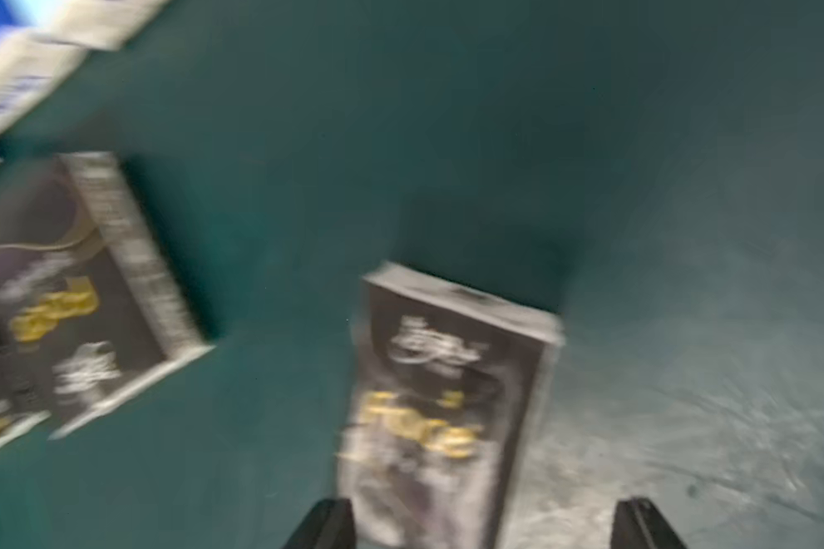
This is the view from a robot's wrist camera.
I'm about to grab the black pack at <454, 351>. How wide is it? It's about 41 millimetres across.
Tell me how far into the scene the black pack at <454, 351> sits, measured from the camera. Approximately 128 millimetres.
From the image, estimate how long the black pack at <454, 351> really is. close to 61 millimetres
